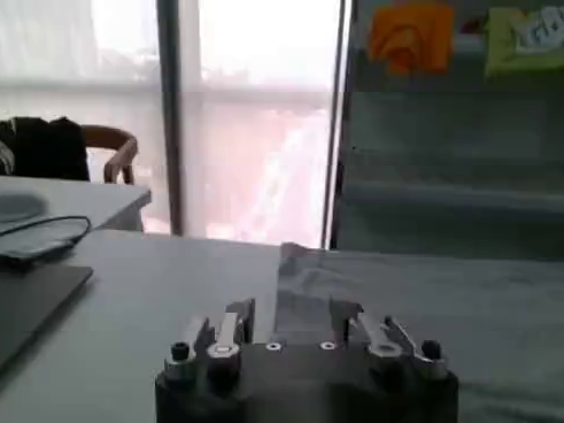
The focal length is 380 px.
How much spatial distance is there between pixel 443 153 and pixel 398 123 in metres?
0.191

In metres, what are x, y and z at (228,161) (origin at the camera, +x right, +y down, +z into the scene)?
(-0.235, -0.215, 1.633)

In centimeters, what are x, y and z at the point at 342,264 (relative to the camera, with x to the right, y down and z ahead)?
(7.2, 6.4, 45.7)

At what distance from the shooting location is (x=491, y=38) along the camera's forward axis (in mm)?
859

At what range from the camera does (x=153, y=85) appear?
1595mm

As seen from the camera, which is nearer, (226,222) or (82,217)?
(82,217)

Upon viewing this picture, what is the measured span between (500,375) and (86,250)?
45.4cm

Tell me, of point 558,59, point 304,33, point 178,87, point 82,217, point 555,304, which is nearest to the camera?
point 555,304

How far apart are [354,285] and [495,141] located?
3.654ft

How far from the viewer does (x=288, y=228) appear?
1688 millimetres

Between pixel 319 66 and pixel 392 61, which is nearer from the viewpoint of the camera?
pixel 392 61

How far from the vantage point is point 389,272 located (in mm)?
441

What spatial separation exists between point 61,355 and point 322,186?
1.367m

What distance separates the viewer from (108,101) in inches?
64.87

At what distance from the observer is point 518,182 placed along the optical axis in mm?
1057

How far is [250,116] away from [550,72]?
3.306 ft

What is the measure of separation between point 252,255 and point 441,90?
104.7 centimetres

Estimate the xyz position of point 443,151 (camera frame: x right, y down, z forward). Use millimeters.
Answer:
(549, -205, 1304)

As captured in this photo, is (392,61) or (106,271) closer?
(106,271)

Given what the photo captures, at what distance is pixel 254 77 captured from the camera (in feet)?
4.927

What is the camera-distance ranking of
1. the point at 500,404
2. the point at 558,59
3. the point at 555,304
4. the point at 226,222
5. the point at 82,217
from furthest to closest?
the point at 226,222 → the point at 558,59 → the point at 82,217 → the point at 555,304 → the point at 500,404

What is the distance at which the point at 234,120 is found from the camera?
1.570 metres

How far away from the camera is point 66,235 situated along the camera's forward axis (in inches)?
19.47
